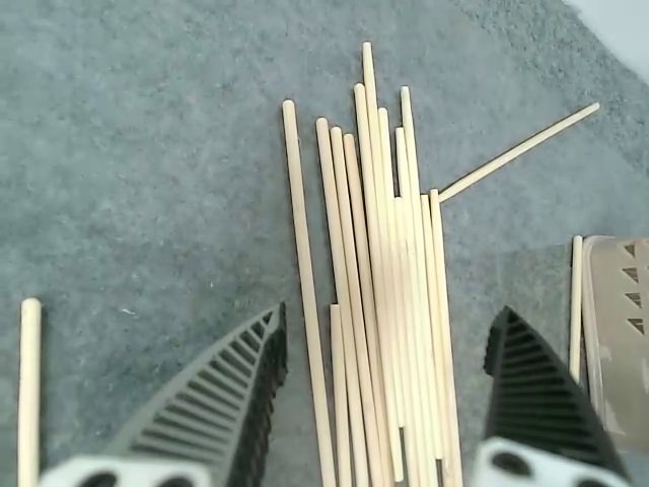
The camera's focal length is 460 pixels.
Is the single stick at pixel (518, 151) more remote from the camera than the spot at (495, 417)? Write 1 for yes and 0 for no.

1

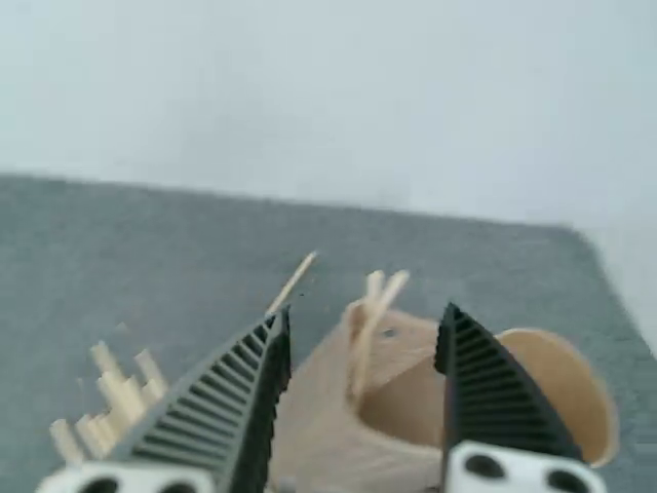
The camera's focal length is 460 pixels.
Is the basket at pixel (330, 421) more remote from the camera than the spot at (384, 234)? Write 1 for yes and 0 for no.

0

